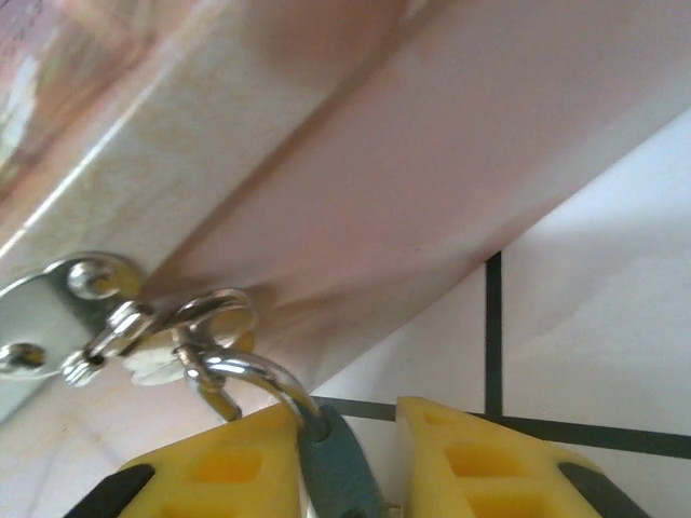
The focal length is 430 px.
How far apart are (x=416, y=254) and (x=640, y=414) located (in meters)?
0.05

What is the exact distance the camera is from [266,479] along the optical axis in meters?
0.06

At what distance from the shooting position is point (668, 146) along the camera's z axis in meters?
0.09

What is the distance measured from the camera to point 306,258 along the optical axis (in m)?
0.06

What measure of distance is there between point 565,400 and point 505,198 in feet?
0.14

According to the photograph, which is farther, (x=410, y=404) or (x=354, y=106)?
(x=410, y=404)

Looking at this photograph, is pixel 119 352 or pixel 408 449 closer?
pixel 119 352

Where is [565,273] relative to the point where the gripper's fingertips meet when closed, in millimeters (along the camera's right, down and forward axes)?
(47, -32, 2)

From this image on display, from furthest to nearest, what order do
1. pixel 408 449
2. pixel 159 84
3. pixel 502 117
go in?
pixel 408 449
pixel 502 117
pixel 159 84

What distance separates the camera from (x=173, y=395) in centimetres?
7.5

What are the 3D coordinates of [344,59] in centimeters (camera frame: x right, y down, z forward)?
(0.0, -2.1, 4.4)

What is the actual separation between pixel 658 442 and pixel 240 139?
0.09m

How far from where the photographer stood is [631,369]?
8.4 cm

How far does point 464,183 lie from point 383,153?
0.072 ft

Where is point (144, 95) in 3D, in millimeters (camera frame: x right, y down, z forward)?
(-17, -14, 36)

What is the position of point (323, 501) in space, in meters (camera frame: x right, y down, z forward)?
(-0.004, 0.040, 0.072)

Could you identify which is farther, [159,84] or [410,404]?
[410,404]

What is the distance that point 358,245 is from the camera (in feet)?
0.23

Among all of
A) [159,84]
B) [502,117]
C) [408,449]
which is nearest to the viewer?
[159,84]

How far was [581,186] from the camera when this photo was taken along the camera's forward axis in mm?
98

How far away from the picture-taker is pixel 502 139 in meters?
0.07

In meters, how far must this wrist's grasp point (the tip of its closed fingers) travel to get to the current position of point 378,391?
0.02

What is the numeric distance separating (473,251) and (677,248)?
1.58 inches

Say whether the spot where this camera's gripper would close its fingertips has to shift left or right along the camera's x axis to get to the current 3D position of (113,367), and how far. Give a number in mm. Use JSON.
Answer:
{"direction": "left", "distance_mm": 35}

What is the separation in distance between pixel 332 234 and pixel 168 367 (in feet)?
0.10

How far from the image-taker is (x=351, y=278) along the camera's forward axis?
0.08 meters
